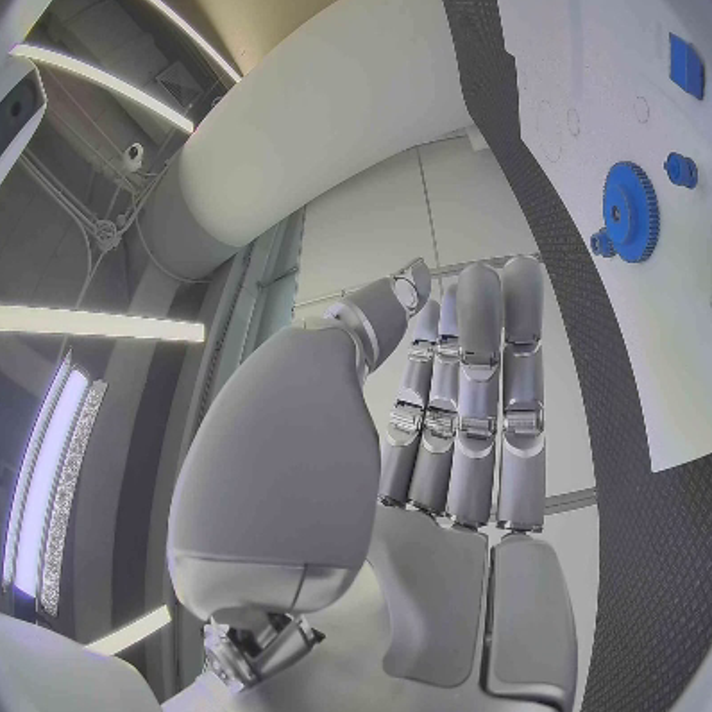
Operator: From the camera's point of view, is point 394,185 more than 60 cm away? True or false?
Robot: True.
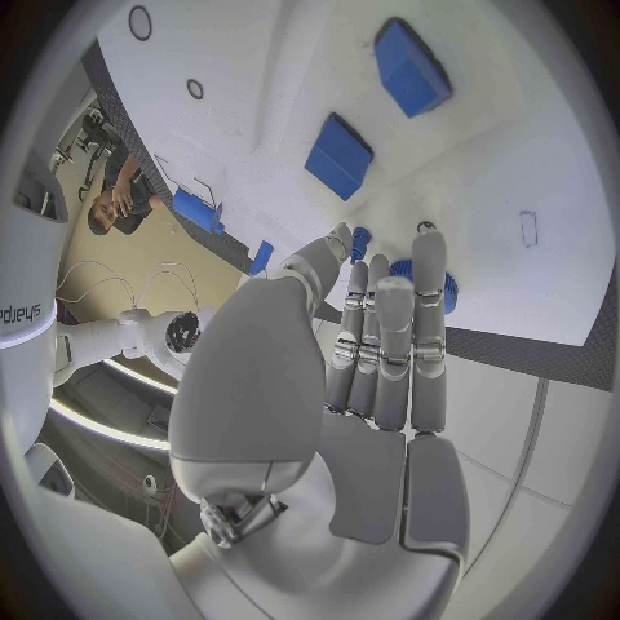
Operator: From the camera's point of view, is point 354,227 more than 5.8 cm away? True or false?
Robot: True.
